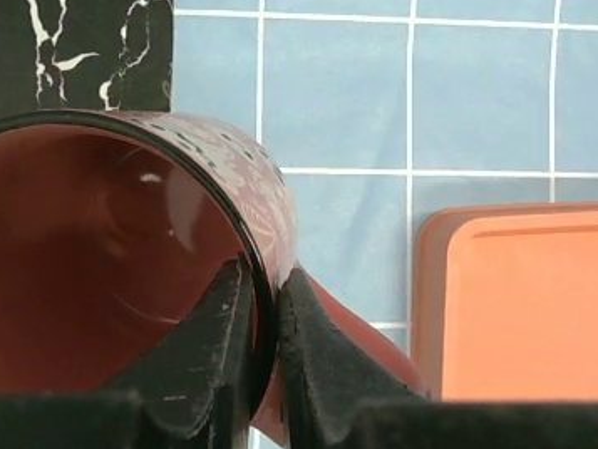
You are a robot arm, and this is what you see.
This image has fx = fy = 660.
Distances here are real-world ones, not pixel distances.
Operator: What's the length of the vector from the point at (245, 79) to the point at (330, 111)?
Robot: 49 millimetres.
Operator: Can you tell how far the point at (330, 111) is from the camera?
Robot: 352 millimetres.
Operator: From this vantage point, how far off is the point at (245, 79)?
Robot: 346 millimetres.
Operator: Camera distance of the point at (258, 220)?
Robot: 143 millimetres.
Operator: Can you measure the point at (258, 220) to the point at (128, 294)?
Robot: 65 millimetres.
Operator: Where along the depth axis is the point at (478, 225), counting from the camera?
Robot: 327 millimetres.
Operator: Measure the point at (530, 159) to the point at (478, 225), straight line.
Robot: 66 millimetres.
